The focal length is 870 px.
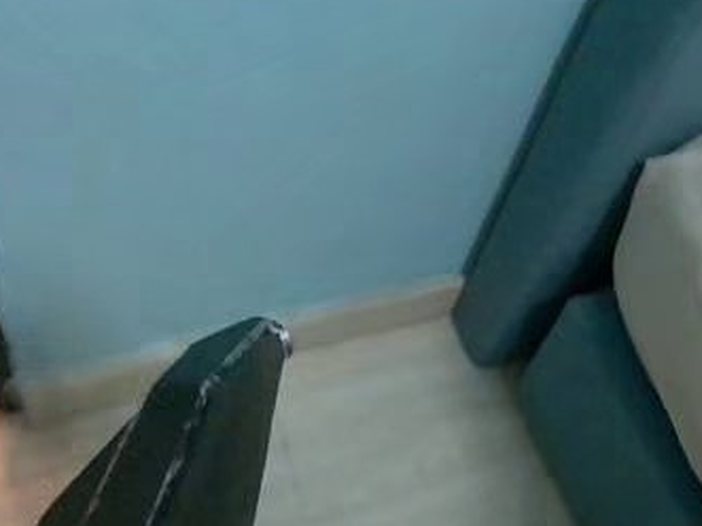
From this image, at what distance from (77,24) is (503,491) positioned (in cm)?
63.2

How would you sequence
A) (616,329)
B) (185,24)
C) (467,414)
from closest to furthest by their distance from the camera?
(185,24), (616,329), (467,414)

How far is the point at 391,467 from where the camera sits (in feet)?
2.909

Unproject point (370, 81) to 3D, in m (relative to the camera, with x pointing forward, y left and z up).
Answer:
(0.589, -0.014, 0.123)

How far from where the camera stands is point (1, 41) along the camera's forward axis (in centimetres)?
46.4

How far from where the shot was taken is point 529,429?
2.941ft

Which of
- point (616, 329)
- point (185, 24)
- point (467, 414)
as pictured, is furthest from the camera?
point (467, 414)

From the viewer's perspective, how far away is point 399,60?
1.900ft

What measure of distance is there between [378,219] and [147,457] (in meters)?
0.698

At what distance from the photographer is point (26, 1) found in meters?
0.446

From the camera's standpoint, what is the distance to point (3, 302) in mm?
691

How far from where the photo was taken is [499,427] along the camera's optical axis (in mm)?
930

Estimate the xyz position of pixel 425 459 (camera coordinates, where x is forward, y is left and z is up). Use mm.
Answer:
(898, -78, -202)

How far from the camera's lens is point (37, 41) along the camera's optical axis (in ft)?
1.544

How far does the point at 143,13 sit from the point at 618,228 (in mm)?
409

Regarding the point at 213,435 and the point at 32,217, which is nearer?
the point at 213,435

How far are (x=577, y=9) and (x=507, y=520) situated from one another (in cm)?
53.1

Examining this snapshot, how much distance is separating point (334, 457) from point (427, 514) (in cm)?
10.9

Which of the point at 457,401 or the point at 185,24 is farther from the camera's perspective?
the point at 457,401

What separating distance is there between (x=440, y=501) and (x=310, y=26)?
534mm

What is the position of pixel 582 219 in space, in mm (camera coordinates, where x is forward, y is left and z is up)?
(681, -187, 35)

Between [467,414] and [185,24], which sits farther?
[467,414]

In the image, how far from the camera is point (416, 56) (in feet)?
1.903
